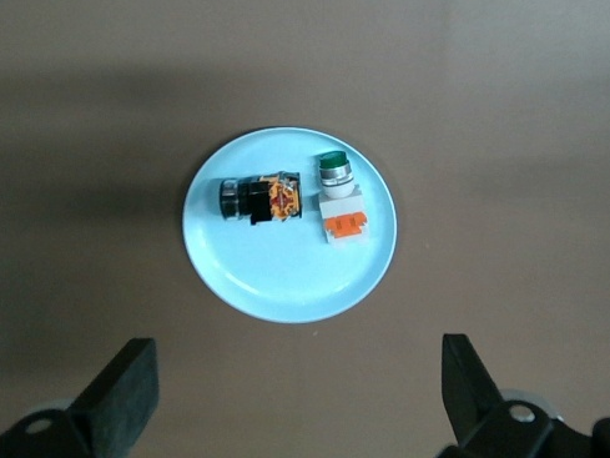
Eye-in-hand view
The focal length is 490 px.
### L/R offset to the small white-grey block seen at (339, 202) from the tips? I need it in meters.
Right by 0.015 meters

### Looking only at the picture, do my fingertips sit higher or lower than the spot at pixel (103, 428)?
Higher

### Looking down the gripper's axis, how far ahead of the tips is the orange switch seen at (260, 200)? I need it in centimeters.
23.0 centimeters

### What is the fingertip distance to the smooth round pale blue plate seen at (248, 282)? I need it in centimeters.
29.4 centimeters

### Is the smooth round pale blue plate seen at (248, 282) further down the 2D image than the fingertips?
No

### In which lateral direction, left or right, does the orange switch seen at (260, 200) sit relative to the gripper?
Left

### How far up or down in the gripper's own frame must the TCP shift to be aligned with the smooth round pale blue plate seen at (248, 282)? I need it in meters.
Down by 0.072 meters

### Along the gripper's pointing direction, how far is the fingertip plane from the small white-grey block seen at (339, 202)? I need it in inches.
9.2 inches

